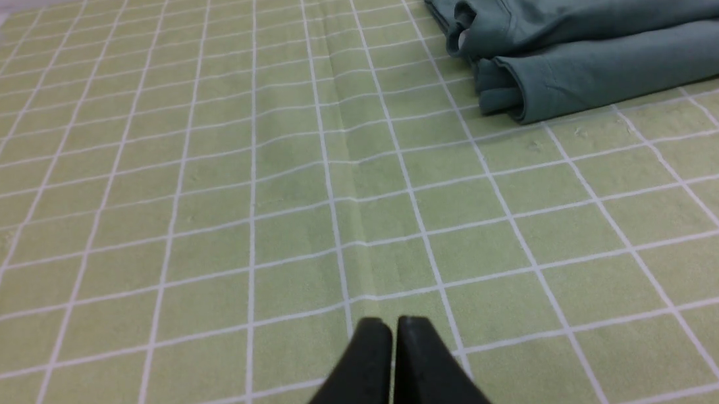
Query: For pixel (252,277) and pixel (156,104), which is farther from the camera?
Result: pixel (156,104)
Query: From the camera, how far is pixel (346,181) (cm)? Number only.
Result: 35.8
Query: Please determine whether pixel (348,324) is closer to the camera than pixel (438,374). Answer yes or no.
Result: no
Query: How far from the camera would you say pixel (513,270) is (cm)? Number only.
Result: 28.6
